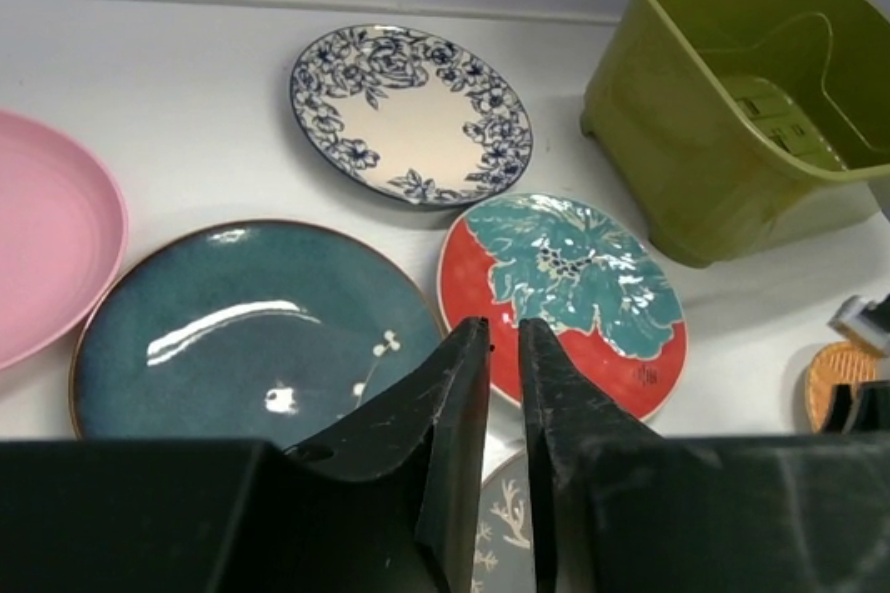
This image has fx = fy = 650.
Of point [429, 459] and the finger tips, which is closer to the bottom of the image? Point [429, 459]
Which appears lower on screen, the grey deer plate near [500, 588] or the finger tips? The grey deer plate near [500, 588]
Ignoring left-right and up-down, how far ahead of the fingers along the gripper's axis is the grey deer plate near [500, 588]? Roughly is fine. Around 1 cm
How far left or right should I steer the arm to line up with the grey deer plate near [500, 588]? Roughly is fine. 1 cm to the left
